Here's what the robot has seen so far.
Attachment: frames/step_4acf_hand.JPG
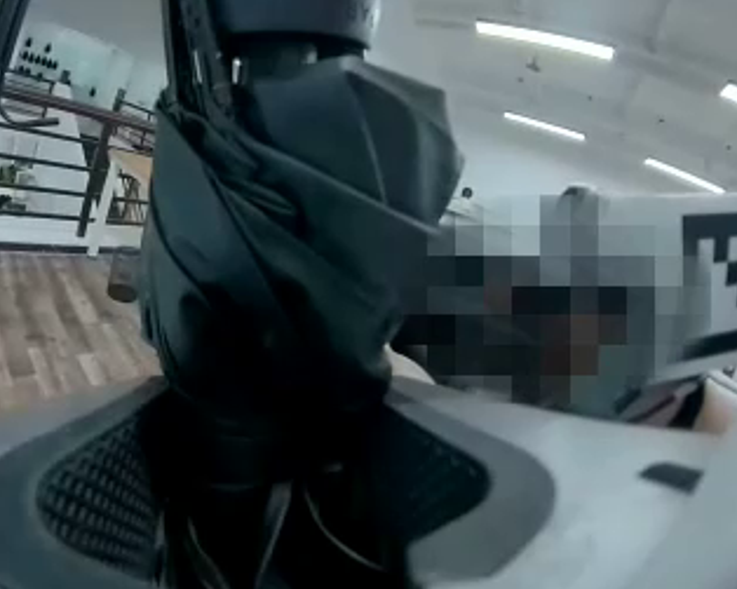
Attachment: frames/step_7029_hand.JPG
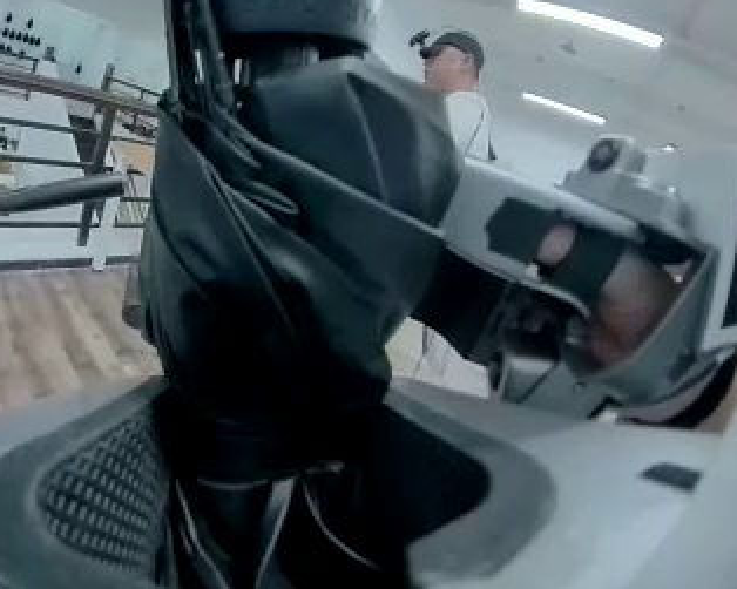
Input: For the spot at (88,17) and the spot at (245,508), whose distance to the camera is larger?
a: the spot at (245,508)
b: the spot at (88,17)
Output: b: the spot at (88,17)
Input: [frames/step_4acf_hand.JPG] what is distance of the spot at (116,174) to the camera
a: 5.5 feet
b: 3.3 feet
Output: a: 5.5 feet
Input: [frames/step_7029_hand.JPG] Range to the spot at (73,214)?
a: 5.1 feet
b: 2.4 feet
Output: a: 5.1 feet
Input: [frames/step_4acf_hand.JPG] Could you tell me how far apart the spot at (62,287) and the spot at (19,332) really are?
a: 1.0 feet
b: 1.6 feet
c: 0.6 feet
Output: b: 1.6 feet
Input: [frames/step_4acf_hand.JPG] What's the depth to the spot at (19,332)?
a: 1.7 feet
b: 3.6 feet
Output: b: 3.6 feet
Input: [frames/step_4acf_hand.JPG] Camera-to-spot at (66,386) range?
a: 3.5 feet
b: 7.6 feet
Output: a: 3.5 feet
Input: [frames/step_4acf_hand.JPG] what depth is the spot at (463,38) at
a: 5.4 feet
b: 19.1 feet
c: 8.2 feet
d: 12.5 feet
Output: d: 12.5 feet
